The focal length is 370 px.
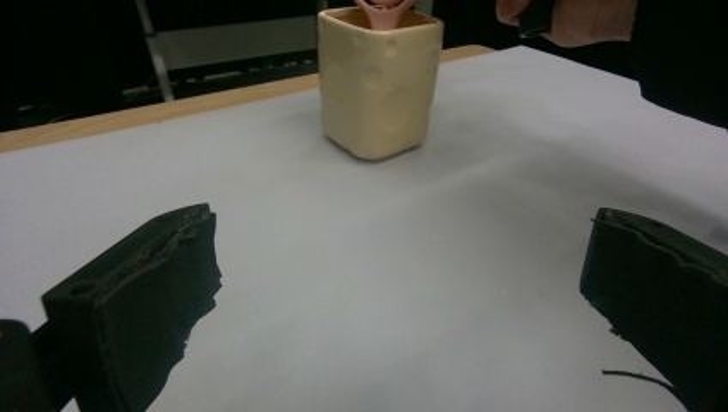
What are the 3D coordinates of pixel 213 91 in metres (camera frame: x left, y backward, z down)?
(0.781, -1.928, -0.596)

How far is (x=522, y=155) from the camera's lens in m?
0.357

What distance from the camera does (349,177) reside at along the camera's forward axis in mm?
316

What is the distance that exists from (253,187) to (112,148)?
15.0cm

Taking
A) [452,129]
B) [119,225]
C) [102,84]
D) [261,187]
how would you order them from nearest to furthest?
[119,225] → [261,187] → [452,129] → [102,84]

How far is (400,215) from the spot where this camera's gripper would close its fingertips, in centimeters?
16.7

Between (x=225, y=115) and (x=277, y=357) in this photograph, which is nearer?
(x=277, y=357)

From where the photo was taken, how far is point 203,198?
286 mm

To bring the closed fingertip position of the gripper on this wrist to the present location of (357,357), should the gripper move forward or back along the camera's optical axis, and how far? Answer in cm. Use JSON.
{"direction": "forward", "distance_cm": 7.6}

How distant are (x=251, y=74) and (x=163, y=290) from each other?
7.114ft

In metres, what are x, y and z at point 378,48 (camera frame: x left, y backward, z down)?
(-0.010, -0.270, -0.114)

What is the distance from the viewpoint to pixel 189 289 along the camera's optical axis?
7.4 centimetres

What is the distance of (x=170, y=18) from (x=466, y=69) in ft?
4.691

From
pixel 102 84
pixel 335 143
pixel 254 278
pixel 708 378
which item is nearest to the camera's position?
pixel 708 378

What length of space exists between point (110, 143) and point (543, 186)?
1.284 ft

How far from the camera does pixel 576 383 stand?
0.183m

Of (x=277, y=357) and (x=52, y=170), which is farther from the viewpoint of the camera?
(x=52, y=170)

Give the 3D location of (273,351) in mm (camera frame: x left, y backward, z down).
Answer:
(46, -191, 74)

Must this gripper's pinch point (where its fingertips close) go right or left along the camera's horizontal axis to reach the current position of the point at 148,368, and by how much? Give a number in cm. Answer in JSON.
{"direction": "left", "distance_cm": 4.6}

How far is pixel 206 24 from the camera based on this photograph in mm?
1578

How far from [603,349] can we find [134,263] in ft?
0.740

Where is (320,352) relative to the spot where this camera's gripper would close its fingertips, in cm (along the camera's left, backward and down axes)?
(3.2, -7.7, 6.7)

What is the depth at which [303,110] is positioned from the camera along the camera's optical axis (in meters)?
0.415

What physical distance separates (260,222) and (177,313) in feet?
0.655

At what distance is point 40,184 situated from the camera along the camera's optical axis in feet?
0.955

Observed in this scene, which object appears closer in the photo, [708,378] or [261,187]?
[708,378]

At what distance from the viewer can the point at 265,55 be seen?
174.7cm
